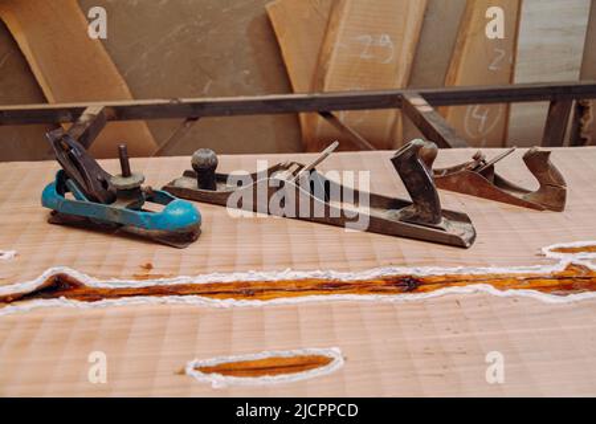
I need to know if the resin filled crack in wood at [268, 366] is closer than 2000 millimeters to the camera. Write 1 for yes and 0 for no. 1
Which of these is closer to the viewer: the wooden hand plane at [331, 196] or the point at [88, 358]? point at [88, 358]
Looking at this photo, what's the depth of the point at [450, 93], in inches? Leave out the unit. 67.6
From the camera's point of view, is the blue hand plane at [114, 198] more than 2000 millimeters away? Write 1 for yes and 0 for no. 0
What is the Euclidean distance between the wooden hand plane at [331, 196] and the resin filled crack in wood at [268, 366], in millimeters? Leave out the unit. 363
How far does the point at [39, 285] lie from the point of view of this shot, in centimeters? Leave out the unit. 102.7
